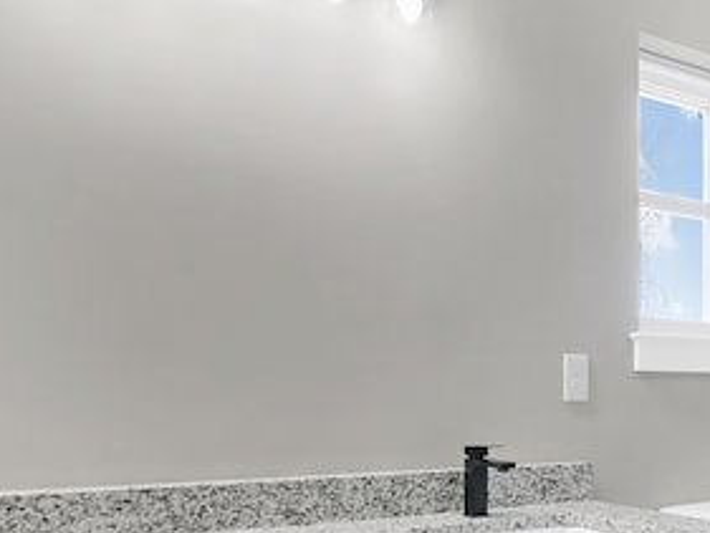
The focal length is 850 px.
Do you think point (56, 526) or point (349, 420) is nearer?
point (56, 526)

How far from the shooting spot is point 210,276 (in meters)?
1.70

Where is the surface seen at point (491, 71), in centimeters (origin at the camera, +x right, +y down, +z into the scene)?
(33, -46, 208)

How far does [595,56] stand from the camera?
2.23m

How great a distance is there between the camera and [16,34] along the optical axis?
1613 millimetres

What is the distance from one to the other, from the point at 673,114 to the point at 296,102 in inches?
51.6

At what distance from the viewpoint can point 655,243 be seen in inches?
96.0

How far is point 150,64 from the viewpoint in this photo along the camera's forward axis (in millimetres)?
1709

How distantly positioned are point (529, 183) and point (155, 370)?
39.5 inches

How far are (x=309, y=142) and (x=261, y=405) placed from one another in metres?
0.56

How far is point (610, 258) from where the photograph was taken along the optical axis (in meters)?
2.17

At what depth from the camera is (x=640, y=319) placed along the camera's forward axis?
2279 millimetres

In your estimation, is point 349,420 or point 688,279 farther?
point 688,279

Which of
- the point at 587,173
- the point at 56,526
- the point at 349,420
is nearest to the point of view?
the point at 56,526

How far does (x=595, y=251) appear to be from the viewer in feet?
7.05

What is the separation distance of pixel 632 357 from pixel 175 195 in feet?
4.02

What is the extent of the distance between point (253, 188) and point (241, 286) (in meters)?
0.20

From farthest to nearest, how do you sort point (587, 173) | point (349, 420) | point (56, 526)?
point (587, 173) > point (349, 420) > point (56, 526)

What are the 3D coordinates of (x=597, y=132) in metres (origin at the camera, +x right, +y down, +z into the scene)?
(0.63, -0.34, 2.20)

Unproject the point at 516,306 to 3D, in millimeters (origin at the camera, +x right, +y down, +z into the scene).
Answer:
(391, 99, 2018)

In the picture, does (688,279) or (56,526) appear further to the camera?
(688,279)

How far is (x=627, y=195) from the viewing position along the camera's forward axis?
7.29 ft

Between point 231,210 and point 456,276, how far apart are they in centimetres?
54
